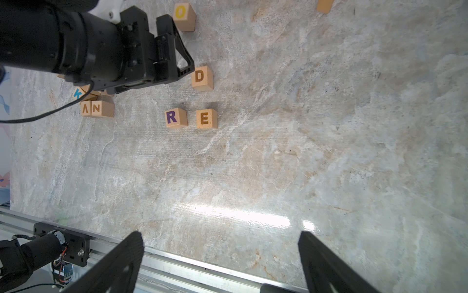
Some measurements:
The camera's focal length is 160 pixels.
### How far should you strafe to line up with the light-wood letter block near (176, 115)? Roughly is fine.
Left: 9 cm

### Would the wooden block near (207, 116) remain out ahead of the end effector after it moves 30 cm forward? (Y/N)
N

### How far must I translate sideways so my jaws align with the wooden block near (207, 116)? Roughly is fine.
Left: 3 cm

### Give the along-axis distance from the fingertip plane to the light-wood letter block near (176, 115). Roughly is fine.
22 cm

